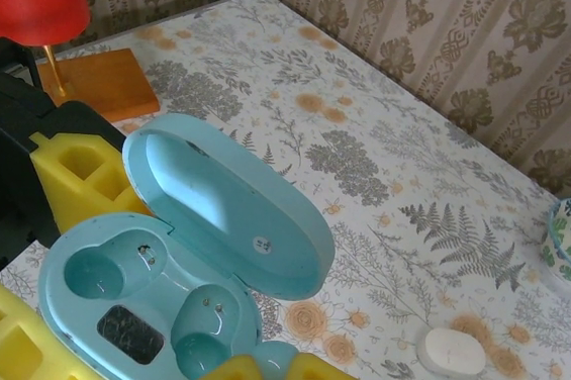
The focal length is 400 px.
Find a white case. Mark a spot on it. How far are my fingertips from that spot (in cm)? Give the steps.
Where the fingertips would meet: at (271, 378), depth ≈ 9.3 cm
White case: at (451, 350), depth ≈ 36.5 cm
Ahead = object depth - fingertip depth = 36.5 - 9.3 = 27.2 cm
Right of the fingertips ≈ 17.1 cm
Down from the fingertips ≈ 7.8 cm
Total distance = √(ahead² + right² + down²) = √(27.2² + 17.1² + 7.8²) = 33.1 cm
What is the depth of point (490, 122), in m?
0.566
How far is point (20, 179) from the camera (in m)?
0.121
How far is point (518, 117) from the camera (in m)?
0.535
